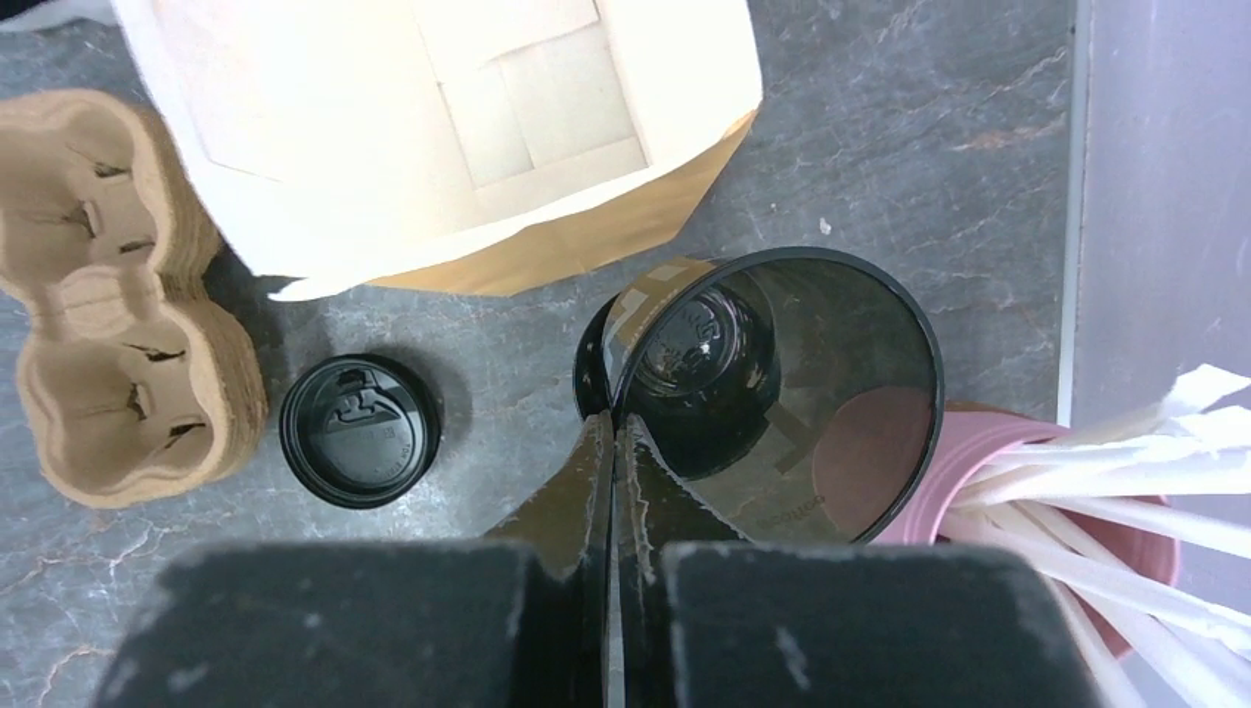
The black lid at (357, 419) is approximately 3.6 in in width.
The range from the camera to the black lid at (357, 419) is 15.2 in.
